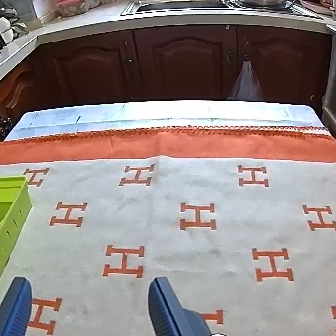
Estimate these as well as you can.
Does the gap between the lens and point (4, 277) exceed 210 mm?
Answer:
Yep.
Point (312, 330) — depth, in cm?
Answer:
25.4 cm.
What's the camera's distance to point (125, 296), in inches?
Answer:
11.6 in.
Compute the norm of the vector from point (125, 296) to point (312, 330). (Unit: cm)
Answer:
21.0 cm.
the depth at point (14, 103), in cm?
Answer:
83.0 cm.
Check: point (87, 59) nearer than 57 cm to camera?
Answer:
Nope.
